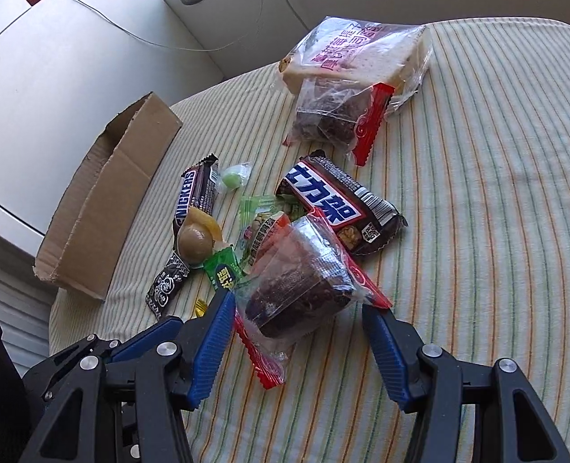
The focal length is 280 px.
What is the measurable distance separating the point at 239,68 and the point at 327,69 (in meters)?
0.625

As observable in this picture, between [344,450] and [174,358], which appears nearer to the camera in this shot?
[174,358]

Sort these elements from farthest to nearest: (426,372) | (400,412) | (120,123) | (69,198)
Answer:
(120,123) > (69,198) > (400,412) > (426,372)

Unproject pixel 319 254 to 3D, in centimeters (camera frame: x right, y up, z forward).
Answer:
(1.3, -0.9, 10.4)

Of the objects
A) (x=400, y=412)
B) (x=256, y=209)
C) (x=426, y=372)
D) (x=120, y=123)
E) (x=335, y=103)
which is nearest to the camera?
(x=426, y=372)

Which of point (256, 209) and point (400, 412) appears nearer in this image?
point (400, 412)

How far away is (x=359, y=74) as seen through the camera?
0.158m

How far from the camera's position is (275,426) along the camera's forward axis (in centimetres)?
11.3

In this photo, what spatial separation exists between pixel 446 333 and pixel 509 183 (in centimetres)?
8.7

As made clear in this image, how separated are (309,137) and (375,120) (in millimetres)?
49

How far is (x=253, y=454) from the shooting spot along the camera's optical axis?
0.109 meters

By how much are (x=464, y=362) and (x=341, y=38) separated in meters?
0.234

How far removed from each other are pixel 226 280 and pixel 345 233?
76mm

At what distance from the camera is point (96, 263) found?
22.8 cm

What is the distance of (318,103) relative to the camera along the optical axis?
0.163 meters

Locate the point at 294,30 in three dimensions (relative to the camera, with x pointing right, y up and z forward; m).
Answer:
(0.018, 0.479, 0.531)

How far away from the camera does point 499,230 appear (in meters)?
0.104

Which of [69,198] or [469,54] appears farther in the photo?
[69,198]

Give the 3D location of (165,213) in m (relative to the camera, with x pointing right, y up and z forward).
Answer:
(-0.115, 0.017, 0.248)

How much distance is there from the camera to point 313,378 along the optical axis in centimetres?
11.8

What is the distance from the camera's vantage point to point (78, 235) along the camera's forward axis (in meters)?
0.207

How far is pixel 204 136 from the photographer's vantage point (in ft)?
0.921

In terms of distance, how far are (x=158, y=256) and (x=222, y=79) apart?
0.693 metres
